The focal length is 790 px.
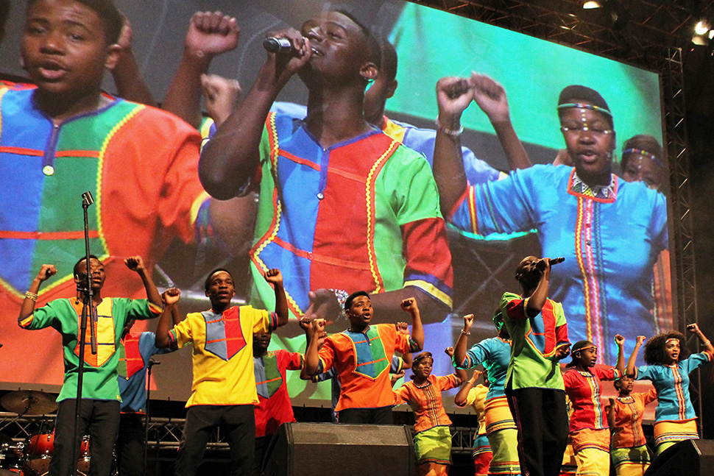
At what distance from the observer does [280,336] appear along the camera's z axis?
7.20 metres

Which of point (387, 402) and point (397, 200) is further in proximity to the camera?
point (397, 200)

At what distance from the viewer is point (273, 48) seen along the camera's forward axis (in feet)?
25.8

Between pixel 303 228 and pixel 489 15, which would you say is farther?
pixel 489 15

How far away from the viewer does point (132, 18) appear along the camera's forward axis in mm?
7359

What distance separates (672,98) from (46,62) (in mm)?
7658

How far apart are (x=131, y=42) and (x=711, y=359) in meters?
5.89

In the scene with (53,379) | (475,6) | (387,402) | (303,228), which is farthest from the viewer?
(475,6)

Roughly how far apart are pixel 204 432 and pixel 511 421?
2.48 meters

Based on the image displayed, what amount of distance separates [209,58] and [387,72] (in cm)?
194

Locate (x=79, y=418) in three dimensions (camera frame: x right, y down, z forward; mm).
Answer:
(-1305, 847, 3697)

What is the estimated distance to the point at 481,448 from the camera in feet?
22.2

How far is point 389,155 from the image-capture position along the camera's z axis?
8109 millimetres

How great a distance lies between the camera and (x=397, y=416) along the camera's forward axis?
26.7 feet

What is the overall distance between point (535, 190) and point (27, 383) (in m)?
5.54

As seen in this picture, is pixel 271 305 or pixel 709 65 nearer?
pixel 271 305

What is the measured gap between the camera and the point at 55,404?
6.02 meters

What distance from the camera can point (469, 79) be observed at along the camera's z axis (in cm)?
888

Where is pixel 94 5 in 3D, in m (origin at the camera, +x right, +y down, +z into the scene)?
(-2.39, -2.12, 7.19)

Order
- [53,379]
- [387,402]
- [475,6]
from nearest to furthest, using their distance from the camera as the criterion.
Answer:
[387,402], [53,379], [475,6]

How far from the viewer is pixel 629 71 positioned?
997 centimetres

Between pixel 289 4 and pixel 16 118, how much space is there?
2922 mm

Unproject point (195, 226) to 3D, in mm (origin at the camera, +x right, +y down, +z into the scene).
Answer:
(-1468, -107, 7156)
